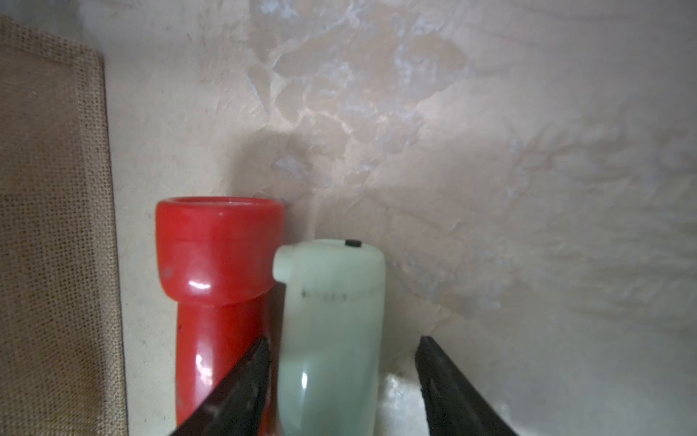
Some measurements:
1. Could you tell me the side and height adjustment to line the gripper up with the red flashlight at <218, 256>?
4.3 cm left, then 4.0 cm up
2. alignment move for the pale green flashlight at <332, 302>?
0.4 cm left, then 3.1 cm up
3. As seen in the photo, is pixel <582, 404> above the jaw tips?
no
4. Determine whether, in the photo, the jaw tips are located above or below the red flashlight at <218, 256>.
below
